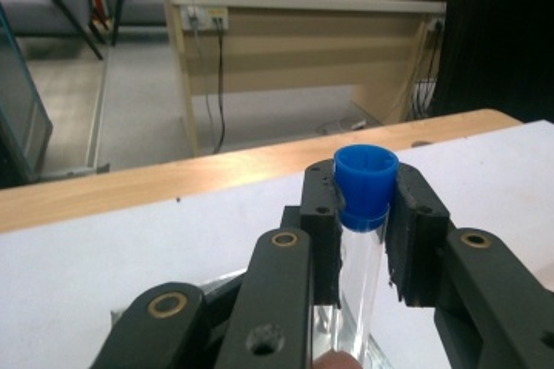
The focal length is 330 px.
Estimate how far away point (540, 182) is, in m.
0.41
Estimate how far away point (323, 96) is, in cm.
243.7
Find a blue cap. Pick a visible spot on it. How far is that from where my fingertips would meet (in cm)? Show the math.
Where the fingertips would meet: at (354, 203), depth ≈ 11.2 cm
Blue cap: at (367, 192), depth ≈ 9.3 cm
Ahead = object depth − fingertip depth = 9.3 − 11.2 = -1.9 cm
Right of the fingertips ≈ 0.2 cm
Down from the fingertips ≈ -0.4 cm
Straight-line distance = √(ahead² + right² + down²) = √((-1.9)² + 0.2² + (-0.4)²) = 2.0 cm
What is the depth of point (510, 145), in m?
0.48
